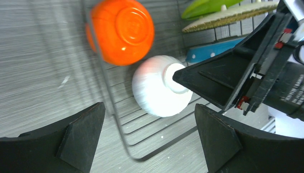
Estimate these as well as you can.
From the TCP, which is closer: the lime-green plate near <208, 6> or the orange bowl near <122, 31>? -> The closer one is the orange bowl.
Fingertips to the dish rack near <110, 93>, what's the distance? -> Around 16.4 centimetres, I'd say.
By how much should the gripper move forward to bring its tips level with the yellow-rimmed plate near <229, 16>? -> Looks like 16.6 centimetres.
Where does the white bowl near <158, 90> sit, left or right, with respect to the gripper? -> Right, I think.
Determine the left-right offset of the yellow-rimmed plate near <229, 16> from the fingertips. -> For the yellow-rimmed plate near <229, 16>: 13.0 centimetres right.
